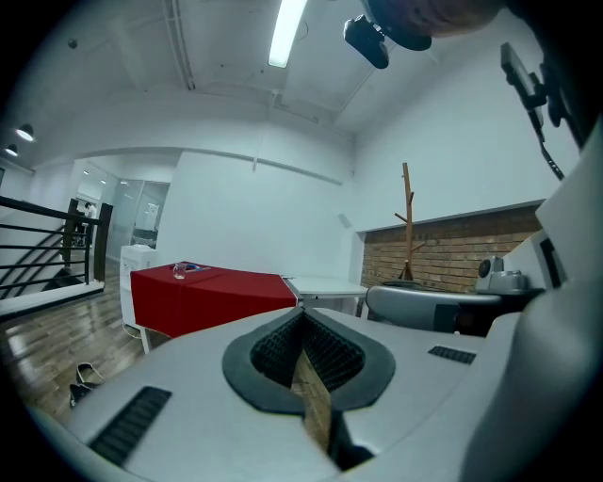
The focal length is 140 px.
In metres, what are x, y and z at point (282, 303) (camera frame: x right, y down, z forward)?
(-0.133, 0.428, 0.881)

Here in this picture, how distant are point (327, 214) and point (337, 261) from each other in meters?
0.667

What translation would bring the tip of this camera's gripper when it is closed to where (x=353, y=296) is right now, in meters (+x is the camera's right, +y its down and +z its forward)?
(0.481, 0.497, 1.153)

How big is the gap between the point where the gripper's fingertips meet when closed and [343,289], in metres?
1.340

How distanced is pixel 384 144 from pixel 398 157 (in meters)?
0.345

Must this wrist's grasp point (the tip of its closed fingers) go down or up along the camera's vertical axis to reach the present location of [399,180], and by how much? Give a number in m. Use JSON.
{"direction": "up", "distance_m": 0.649}

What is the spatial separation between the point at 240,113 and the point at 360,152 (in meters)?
1.881

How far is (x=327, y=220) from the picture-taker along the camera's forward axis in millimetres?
1911

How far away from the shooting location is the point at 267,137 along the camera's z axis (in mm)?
1680

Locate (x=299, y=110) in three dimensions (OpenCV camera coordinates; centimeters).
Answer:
(-5.2, -202.0, 179.8)

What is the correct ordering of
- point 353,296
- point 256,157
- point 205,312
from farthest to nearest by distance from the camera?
point 256,157 > point 353,296 > point 205,312

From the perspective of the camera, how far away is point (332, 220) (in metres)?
1.931

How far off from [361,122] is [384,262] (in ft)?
6.963

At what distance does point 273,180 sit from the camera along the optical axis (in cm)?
172.4

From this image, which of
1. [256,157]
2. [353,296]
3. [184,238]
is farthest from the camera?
[256,157]

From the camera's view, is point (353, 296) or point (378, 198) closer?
point (353, 296)

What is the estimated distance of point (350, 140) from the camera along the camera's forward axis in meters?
2.053

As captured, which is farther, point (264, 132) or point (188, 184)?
point (264, 132)

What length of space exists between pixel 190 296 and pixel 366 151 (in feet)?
8.294

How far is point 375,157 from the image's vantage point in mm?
1589

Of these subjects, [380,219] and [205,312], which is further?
[380,219]

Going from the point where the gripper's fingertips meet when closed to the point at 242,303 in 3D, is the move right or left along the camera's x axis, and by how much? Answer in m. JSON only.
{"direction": "left", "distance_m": 0.385}

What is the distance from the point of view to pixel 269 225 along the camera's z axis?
1702 mm

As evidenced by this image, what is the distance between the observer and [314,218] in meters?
1.861

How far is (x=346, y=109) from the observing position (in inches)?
63.22

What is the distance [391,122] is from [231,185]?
84.00 inches

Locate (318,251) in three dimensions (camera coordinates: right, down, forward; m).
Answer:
(0.217, 0.176, 1.863)
